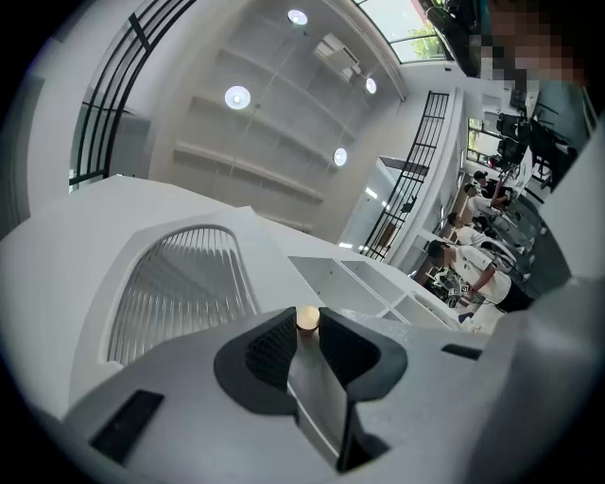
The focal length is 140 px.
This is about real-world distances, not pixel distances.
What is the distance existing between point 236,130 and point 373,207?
19.376 feet

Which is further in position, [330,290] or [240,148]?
[240,148]

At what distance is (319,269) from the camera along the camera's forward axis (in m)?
0.625

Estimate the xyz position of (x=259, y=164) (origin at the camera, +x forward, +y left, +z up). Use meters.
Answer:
(4.140, 1.476, 2.383)

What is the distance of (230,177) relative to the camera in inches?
152.78

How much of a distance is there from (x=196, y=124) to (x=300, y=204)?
443.0 centimetres

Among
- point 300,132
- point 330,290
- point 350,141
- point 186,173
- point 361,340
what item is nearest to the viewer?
point 361,340

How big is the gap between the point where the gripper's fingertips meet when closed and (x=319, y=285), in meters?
0.591

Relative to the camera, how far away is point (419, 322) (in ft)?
1.691

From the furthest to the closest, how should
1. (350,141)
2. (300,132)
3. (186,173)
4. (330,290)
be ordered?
(350,141), (300,132), (186,173), (330,290)

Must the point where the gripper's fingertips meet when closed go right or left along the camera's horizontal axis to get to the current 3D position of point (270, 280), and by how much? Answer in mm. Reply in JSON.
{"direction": "left", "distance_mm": 46}

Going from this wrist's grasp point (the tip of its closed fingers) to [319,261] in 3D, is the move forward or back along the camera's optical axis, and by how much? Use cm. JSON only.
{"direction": "forward", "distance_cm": 48.4}

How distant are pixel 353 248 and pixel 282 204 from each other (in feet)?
12.156

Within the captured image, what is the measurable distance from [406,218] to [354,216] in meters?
2.366

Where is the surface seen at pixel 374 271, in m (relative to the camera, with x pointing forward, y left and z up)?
(0.754, -0.392, -0.185)

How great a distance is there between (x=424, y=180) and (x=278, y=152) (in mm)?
4596

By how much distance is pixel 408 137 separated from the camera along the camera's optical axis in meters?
3.818

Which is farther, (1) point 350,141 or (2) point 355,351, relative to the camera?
(1) point 350,141

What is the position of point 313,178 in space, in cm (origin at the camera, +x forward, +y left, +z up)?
(537.1, -30.1, 242.2)

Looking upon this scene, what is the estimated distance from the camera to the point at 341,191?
564.3cm

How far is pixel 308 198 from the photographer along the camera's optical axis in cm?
572.5

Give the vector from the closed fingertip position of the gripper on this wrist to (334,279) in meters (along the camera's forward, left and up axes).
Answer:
(0.514, -0.120, -0.128)

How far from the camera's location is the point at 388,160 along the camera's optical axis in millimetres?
4743

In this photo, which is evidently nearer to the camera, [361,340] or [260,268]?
[361,340]

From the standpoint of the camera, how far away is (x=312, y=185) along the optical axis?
18.162 ft

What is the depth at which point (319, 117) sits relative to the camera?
4.026 metres

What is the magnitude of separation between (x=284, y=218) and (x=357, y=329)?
573.0cm
